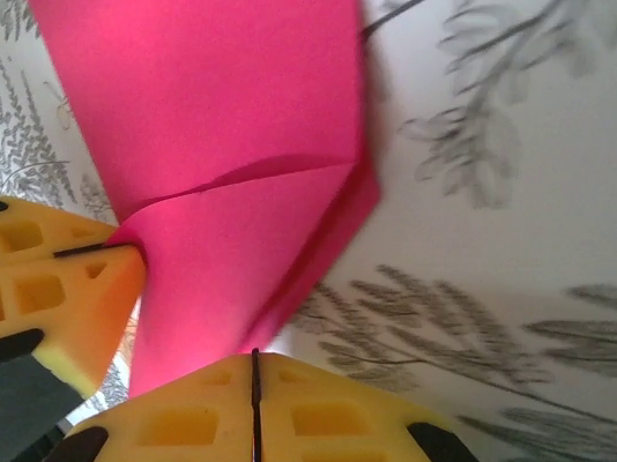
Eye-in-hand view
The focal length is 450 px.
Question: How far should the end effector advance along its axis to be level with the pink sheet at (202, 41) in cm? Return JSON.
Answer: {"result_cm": 1.6}

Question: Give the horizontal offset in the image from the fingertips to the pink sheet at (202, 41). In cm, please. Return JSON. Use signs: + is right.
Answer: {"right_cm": -1.0}

